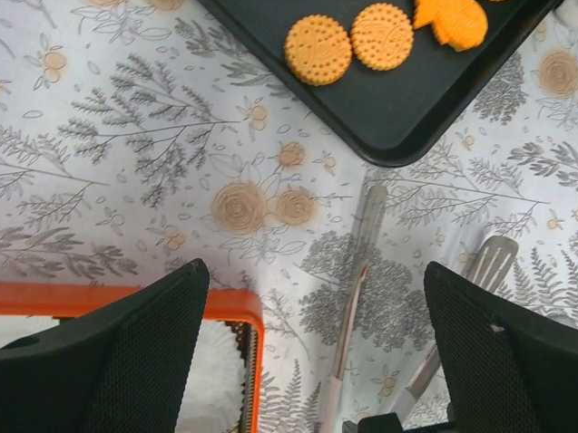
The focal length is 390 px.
I need to center on the black tray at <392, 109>. Shift left or right? Answer in JSON.
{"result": "right"}

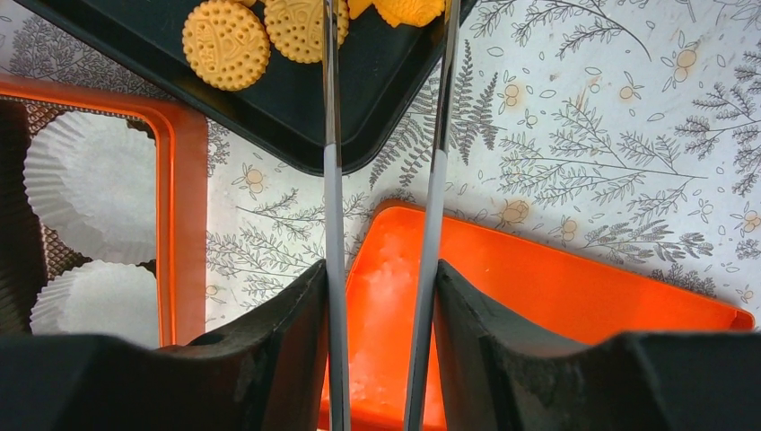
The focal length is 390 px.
I need to center on the black tray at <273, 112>. Shift left or right? Answer in JSON.
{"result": "left"}

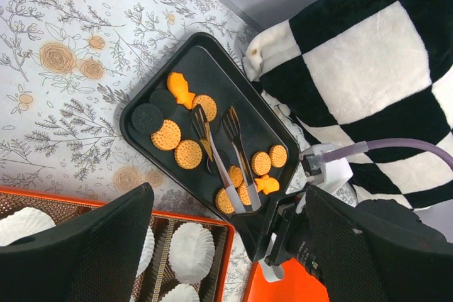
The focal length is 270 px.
I need to center on the black tray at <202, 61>. Shift left or right? Answer in JSON.
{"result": "left"}

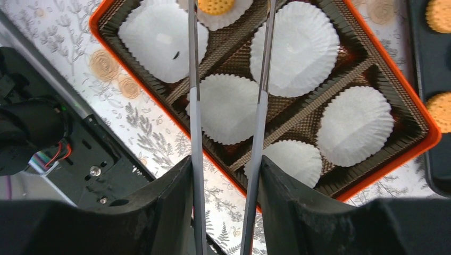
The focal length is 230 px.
I need to center on the small orange cookie at <439, 103>. Shift left or right? Answer in JSON.
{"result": "right"}

